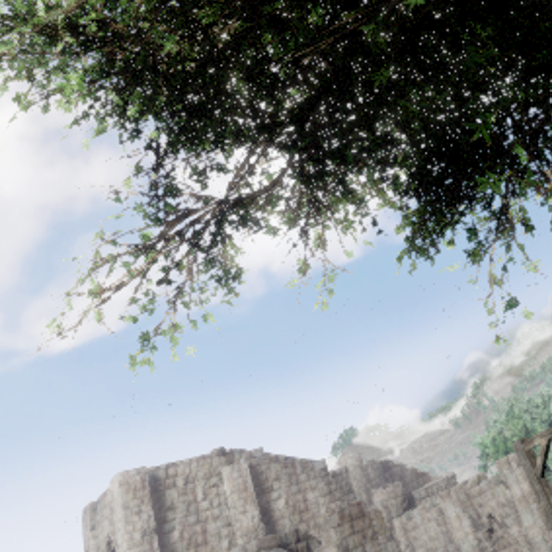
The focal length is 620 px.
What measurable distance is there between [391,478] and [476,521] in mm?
13176

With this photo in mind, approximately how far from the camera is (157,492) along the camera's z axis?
108ft

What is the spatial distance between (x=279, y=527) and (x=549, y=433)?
23.6 m

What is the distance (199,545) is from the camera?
32.5 m

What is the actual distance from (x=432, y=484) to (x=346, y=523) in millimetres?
23600

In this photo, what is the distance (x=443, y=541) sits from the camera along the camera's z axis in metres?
34.1

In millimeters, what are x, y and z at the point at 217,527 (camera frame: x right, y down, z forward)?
(-2278, 11883, 33206)

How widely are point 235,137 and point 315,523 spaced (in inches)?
1337

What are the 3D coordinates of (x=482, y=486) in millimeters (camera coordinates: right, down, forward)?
(10716, 10597, 31668)

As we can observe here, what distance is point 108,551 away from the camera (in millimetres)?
34210

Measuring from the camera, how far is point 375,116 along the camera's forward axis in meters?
4.96

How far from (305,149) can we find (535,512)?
96.3ft

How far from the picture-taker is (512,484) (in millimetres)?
29447

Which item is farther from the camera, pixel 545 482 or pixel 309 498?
pixel 309 498

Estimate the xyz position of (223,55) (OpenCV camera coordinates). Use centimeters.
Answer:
(-32, -146, 412)

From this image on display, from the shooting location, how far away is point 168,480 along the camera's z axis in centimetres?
3342

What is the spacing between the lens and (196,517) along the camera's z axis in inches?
1301

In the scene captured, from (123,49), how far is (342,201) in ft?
7.25

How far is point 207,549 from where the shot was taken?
32.5 meters
